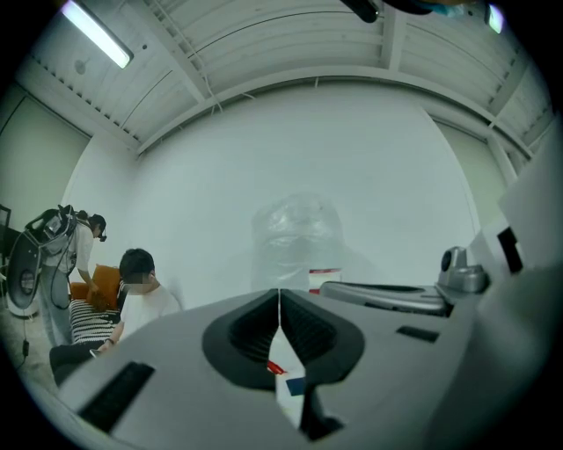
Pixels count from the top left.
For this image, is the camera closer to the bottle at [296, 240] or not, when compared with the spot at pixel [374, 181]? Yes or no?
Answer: Yes.
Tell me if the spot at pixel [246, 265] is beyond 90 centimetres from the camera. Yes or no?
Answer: No.
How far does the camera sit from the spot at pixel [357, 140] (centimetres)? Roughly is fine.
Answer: Relative to the camera, the spot at pixel [357, 140] sits at a depth of 66 centimetres.
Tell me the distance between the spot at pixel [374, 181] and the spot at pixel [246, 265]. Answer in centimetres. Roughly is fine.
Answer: The straight-line distance between the spot at pixel [374, 181] and the spot at pixel [246, 265] is 77 centimetres.
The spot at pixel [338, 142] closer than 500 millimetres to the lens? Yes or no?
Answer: No.
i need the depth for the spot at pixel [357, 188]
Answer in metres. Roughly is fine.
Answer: The depth of the spot at pixel [357, 188] is 0.58 metres.
